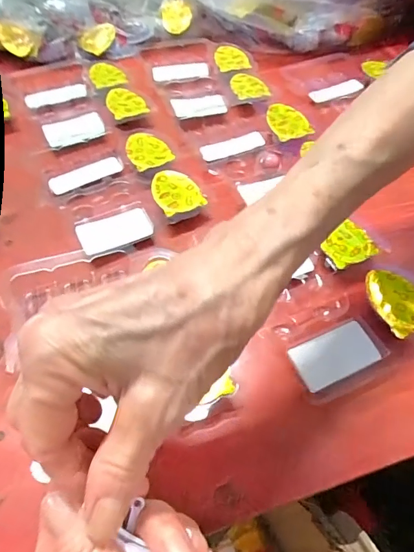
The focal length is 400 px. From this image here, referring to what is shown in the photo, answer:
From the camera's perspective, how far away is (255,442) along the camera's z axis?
9.57 inches

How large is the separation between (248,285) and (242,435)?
5.55 inches

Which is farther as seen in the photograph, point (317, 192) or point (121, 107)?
point (121, 107)

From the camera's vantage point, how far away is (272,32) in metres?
0.507

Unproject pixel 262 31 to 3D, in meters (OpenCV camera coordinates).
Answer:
(0.072, -0.318, 0.522)

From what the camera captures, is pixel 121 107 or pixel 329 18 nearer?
pixel 121 107

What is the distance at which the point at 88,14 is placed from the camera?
507mm

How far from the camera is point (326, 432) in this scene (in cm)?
24.3

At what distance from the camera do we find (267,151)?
0.380m

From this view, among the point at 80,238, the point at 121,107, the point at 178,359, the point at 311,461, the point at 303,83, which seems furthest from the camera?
the point at 303,83

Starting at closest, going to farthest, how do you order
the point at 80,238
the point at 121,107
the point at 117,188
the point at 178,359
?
the point at 178,359, the point at 80,238, the point at 117,188, the point at 121,107

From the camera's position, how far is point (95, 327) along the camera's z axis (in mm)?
135

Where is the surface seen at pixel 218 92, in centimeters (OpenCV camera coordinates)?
(1.3, -20.3, 44.3)

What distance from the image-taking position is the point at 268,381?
0.260 metres

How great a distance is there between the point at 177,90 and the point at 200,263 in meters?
0.372

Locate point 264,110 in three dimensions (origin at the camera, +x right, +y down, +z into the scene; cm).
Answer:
(6.2, -17.8, 42.9)

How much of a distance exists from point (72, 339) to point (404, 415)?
0.692ft

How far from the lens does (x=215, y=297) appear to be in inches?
5.34

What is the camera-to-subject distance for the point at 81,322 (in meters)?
0.136

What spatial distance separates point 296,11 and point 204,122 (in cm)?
21.1

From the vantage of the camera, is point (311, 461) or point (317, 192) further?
point (311, 461)

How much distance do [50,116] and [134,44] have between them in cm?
18.1

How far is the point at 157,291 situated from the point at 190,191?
0.724 feet
